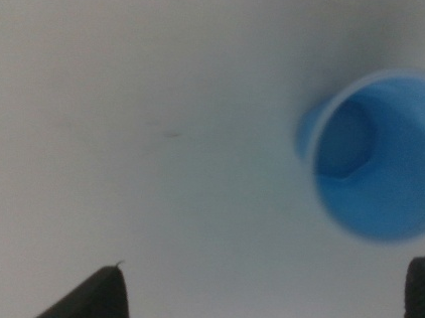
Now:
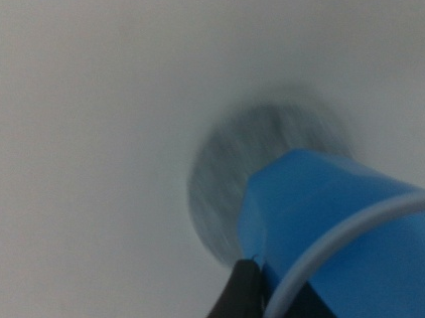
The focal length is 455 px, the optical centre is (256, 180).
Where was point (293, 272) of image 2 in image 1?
on the gripper
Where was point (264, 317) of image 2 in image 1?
on the gripper
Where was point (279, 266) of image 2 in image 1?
on the gripper
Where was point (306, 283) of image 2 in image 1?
on the gripper
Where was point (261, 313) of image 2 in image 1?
on the gripper
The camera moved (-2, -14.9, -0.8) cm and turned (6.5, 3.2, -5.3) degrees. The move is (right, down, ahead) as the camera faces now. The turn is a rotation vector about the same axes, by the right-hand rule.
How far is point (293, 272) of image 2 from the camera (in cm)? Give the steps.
In image 1: it moves with the camera, so can't triangulate
Estimated depth ≈ 10.8 cm
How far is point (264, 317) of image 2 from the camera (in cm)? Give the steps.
In image 1: it moves with the camera, so can't triangulate
Estimated depth ≈ 9.4 cm
